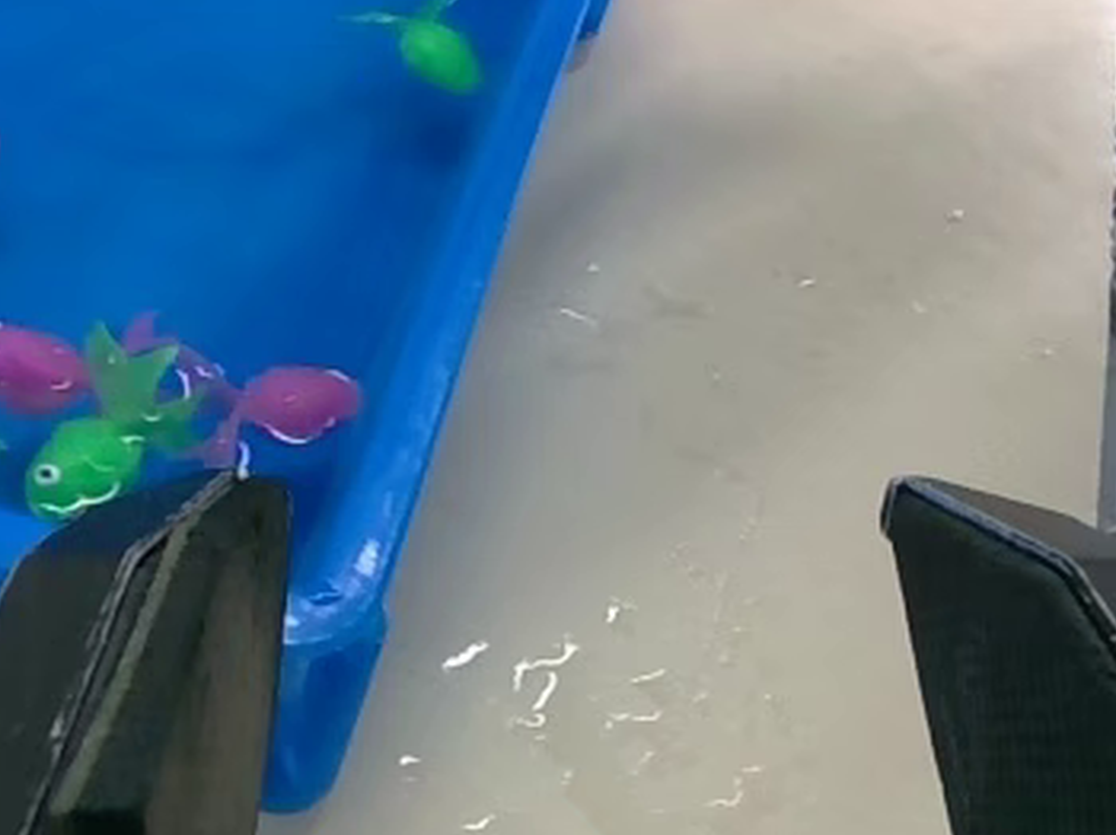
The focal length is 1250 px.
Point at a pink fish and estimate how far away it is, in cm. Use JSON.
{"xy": [20, 368], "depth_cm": 23.4}
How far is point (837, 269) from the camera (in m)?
0.348
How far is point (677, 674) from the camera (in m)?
0.259
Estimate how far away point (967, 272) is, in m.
0.359
